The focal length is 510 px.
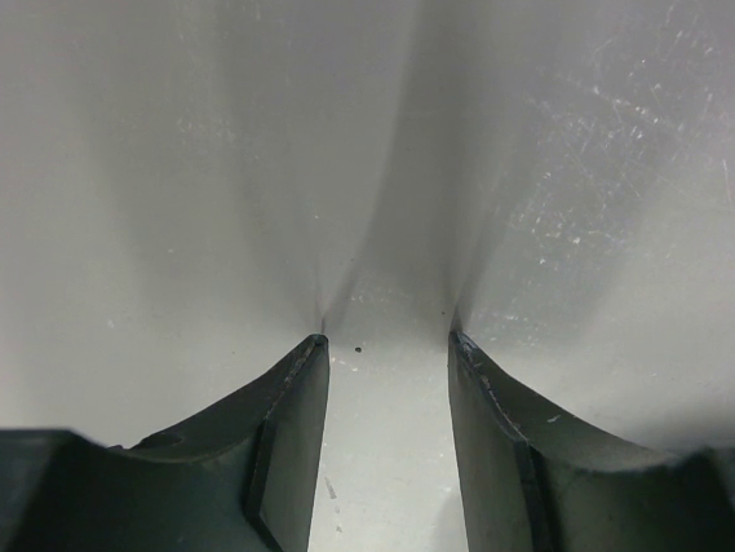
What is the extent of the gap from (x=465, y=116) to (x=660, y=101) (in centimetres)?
4.0

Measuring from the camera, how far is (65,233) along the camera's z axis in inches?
5.56

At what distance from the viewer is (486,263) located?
0.429 feet

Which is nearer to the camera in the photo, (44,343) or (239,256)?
(239,256)

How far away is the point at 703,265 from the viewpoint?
0.12 meters

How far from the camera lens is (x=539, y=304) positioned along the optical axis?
0.450 feet

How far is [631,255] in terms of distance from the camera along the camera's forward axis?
124mm

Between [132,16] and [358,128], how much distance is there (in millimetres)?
51

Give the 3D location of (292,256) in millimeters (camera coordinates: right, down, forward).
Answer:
(-20, -5, 137)

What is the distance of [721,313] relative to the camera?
131mm

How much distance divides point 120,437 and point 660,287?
7.84 inches

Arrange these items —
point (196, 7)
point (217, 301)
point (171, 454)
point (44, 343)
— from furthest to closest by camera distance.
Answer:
point (44, 343) > point (217, 301) > point (196, 7) > point (171, 454)

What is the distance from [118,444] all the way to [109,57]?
16.2 cm

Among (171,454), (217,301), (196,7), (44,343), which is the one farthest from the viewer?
(44,343)

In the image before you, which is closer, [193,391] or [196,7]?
[196,7]

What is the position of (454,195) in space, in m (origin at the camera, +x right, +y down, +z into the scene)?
(0.021, -0.019, 0.120)

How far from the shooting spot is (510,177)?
11.6 centimetres

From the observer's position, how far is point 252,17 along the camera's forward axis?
101mm

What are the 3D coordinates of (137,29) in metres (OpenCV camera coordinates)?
(-0.047, -0.051, 0.105)

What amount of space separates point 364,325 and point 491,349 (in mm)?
39

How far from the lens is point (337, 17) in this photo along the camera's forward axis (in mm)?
99

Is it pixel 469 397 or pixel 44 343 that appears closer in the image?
pixel 469 397
